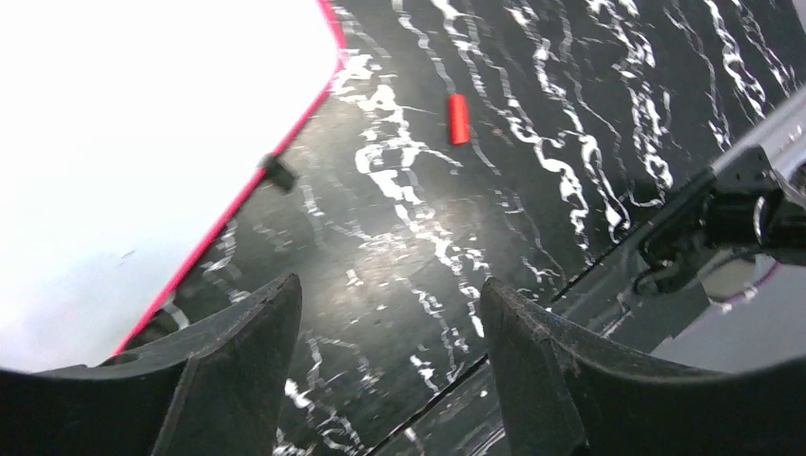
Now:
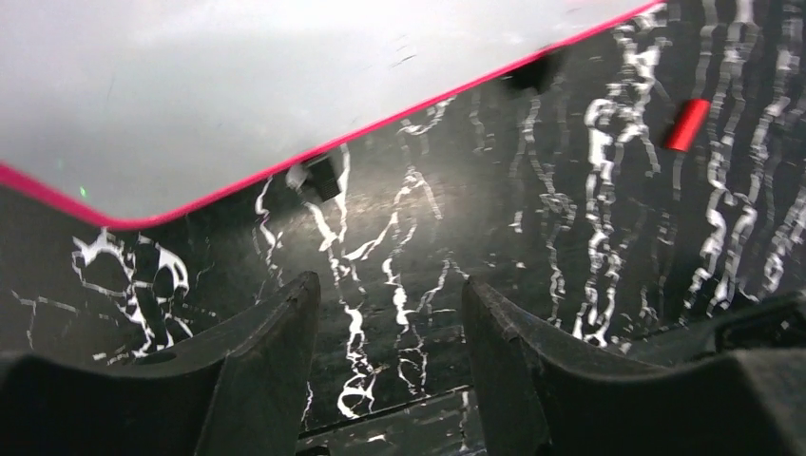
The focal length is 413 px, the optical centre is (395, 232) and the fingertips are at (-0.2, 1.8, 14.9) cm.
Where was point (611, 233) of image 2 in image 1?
[452, 236]
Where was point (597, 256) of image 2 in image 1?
[452, 260]
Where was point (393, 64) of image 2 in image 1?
[118, 264]
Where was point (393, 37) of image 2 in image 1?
[96, 257]
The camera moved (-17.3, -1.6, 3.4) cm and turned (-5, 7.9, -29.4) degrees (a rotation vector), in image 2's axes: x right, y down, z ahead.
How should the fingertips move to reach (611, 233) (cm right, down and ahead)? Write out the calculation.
Match in image 1: (452, 236)
Lens distortion: small
With the camera's turn undone = (452, 236) rotated by (5, -7.9, 29.4) degrees = (397, 215)
Shift in x = 397 − 611 = -214 px
Pixels from centre = 397 − 395 = 2 px
Depth = (focal length × move right − pixels from centre × move ahead) / shift = (413 × (-17.3) − 2 × 3.4) / (-214) = (-7144.9 − 6.8) / (-214) = -7151.7 / (-214) = 33.4 cm
Right of the camera ≈ 17.7 cm
Down from the camera ≈ 0.1 cm
From the fingertips = (right, down, depth) − fingertips = (17.7, 0.1, 33.4) − (-0.2, 1.8, 14.9) = (17.9, -1.7, 18.5) cm
Between the fingers? no
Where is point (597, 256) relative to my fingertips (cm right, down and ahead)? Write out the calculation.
Match in image 1: (452, 260)
Lens distortion: small
With the camera's turn undone = (452, 260) rotated by (5, -7.9, 29.4) degrees = (385, 235)
Shift in x = 385 − 597 = -212 px
Pixels from centre = 385 − 395 = -10 px
Depth = (focal length × move right − pixels from centre × move ahead) / shift = (413 × (-17.3) − (-10) × 3.4) / (-212) = (-7144.9 − (-34)) / (-212) = -7110.9 / (-212) = 33.5 cm
Right of the camera = (x − centre x) × depth / focal length = (597 − 395) × 33.5 / 413 = 16.4 cm
Down from the camera = (y − centre y) × depth / focal length = (256 − 232) × 33.5 / 413 = 1.9 cm
From the fingertips = (right, down, depth) − fingertips = (16.4, 1.9, 33.5) − (-0.2, 1.8, 14.9) = (16.6, 0.1, 18.6) cm
Between the fingers? no
